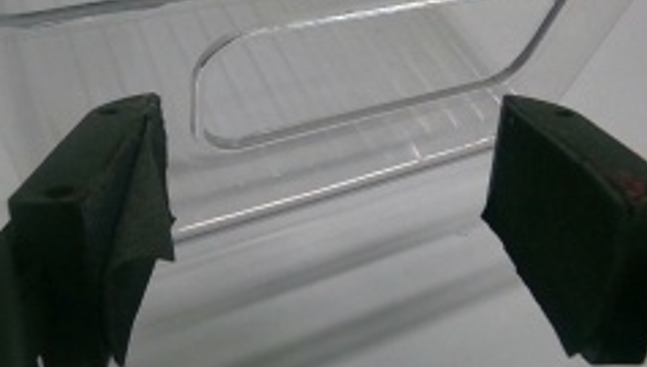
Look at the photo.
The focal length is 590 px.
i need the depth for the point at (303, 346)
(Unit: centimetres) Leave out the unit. 14.5
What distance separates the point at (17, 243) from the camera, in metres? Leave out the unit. 0.072
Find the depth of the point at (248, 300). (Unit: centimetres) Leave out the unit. 14.9
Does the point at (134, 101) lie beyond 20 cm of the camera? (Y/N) N
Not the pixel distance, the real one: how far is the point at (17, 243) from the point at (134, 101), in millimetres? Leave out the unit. 33
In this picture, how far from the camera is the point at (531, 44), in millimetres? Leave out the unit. 149
